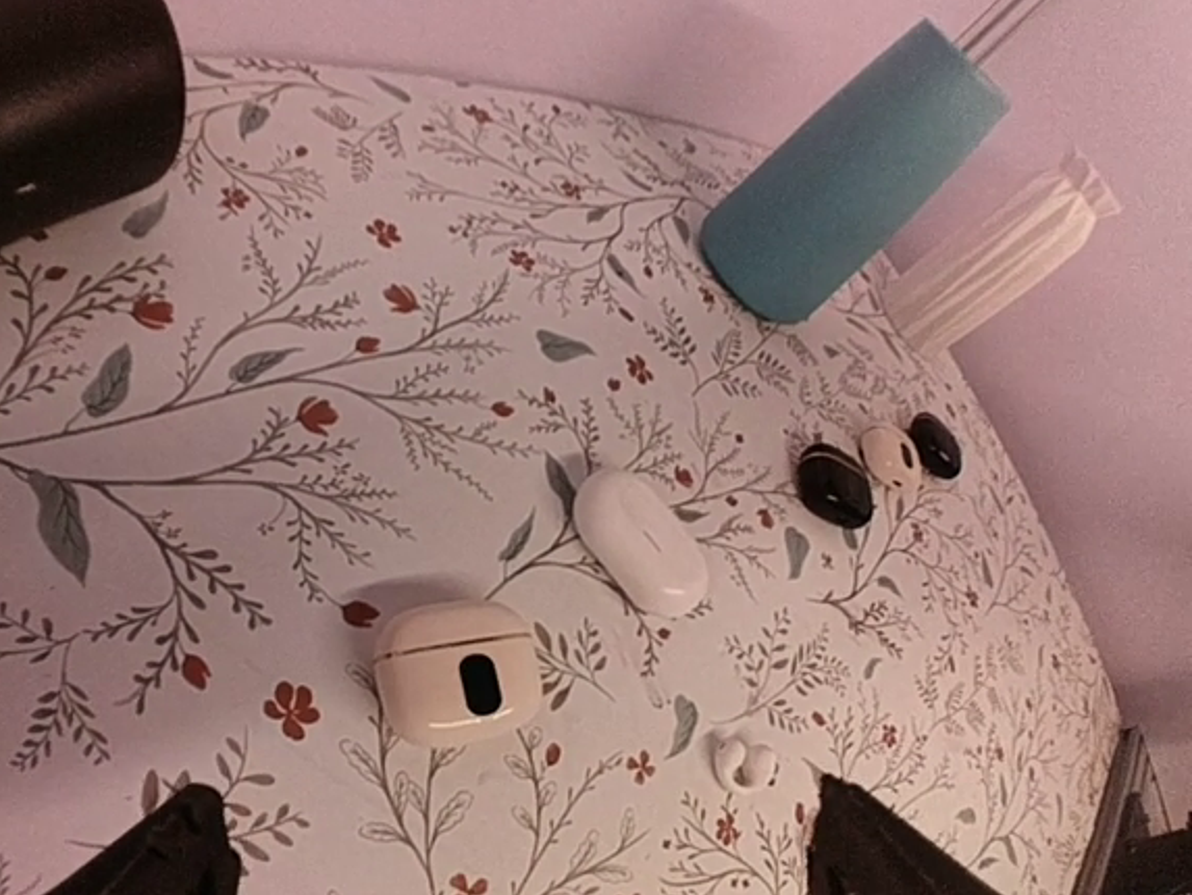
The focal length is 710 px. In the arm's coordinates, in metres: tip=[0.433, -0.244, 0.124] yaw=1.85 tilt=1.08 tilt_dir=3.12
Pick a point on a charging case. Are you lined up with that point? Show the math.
Charging case: at (458, 673)
Spot straight below the gripper: (324, 844)
Error right in the picture ≈ 0.031 m
Error up in the picture ≈ 0.054 m
Picture right, in the arm's axes = (cos(yaw), sin(yaw)) = (cos(1.85), sin(1.85)) = (-0.276, 0.961)
Picture up, in the arm's axes = (-sin(yaw), cos(yaw)) = (-0.961, -0.276)
Move = error right × picture right + error up × picture up = 0.031 × (-0.276, 0.961) + 0.054 × (-0.961, -0.276) = (-0.060, 0.015) m
New position = tip + move = (0.433, -0.244) + (-0.060, 0.015) = (0.373, -0.229) m
Distance to move = √((-0.060)² + 0.015²) = 0.062 m
Lined up (within 0.02 m)? 0.062 ≥ 0.02, so no
